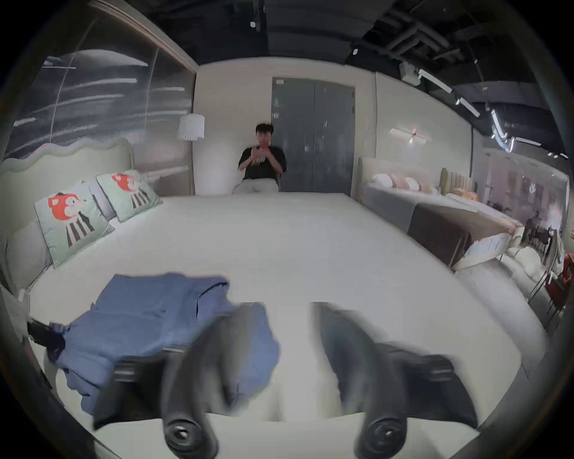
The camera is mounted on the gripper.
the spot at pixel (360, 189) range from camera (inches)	108
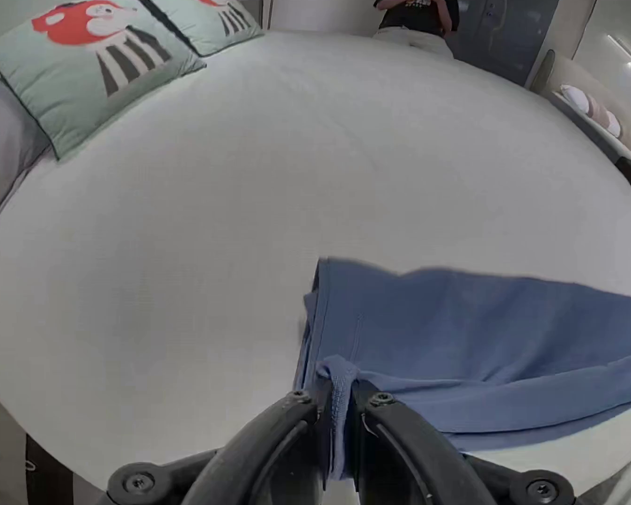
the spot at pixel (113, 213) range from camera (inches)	9
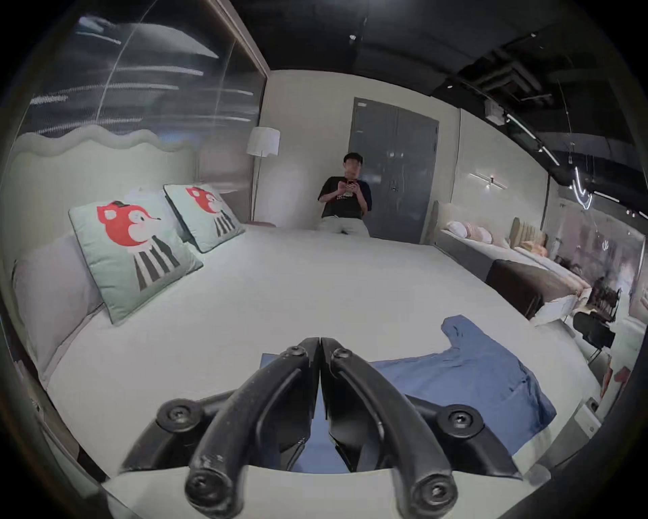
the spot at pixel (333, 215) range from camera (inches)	70
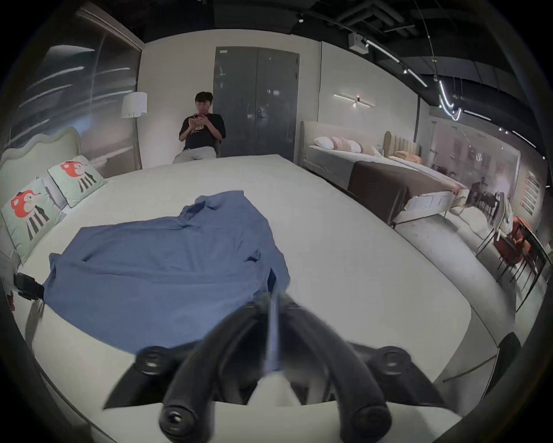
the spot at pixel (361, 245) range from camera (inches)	13
